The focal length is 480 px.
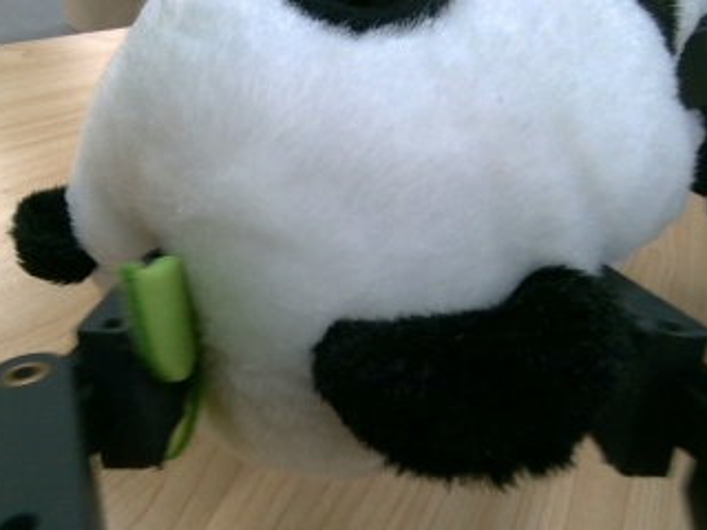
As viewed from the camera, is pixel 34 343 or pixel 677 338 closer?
pixel 677 338

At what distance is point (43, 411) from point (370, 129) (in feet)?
0.193

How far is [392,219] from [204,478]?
128mm

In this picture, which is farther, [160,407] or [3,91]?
[3,91]

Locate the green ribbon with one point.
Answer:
(160, 316)

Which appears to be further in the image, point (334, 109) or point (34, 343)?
point (34, 343)

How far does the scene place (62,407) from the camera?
0.059 m

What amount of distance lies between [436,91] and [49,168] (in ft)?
0.840

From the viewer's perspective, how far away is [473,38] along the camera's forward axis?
0.072 meters

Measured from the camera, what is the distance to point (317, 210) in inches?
2.91

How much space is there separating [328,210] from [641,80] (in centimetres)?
5.4

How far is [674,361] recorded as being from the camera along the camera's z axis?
0.067 meters

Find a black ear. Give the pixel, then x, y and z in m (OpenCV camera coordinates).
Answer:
[465,387], at (0.017, 0.019, 0.075)

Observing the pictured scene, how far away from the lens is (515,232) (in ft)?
0.255

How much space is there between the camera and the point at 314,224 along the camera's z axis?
0.244 ft

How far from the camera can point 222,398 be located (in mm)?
94

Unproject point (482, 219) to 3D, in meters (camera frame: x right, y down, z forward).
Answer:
(0.020, -0.007, 0.076)

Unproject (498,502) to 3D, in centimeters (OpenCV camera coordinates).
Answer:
(5.4, 8.9, 18.3)

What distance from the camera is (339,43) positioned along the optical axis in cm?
7.1
